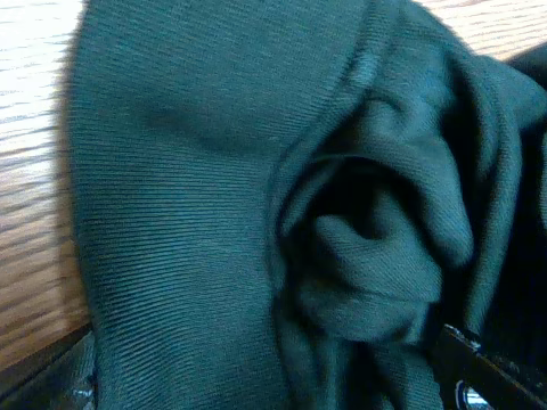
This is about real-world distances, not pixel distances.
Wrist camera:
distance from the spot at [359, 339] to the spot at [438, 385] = 2.4 centimeters
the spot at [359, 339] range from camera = 10.0 centimeters
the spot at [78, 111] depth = 10.0 centimeters
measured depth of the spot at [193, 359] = 10.6 centimeters
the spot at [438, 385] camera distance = 9.8 centimeters
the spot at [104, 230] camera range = 10.0 centimeters
